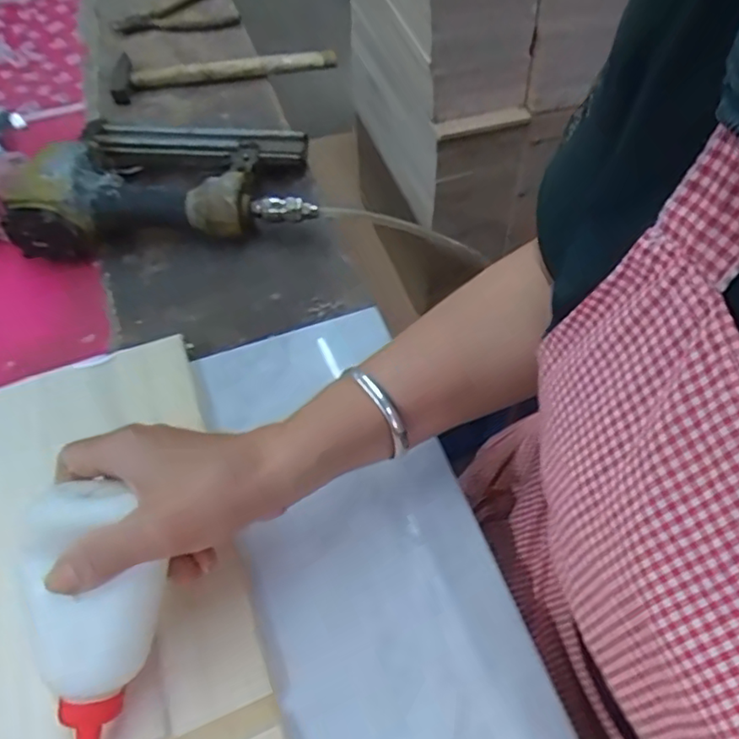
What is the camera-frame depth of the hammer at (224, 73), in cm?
68.2
